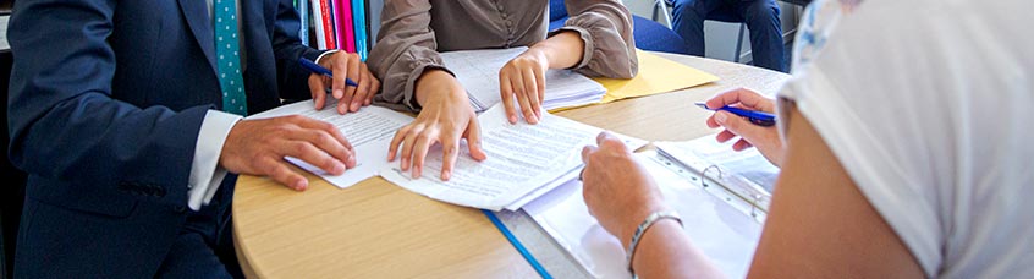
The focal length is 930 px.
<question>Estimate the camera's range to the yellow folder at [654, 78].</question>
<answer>149.3 centimetres.</answer>
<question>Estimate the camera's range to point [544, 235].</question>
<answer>96.0 centimetres.</answer>
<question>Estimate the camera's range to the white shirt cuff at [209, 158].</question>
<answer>108.0 centimetres.</answer>
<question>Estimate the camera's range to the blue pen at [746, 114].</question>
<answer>118.0 centimetres.</answer>
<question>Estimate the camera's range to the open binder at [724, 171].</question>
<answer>109.1 centimetres.</answer>
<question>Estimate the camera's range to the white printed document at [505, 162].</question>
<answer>111.5 centimetres.</answer>
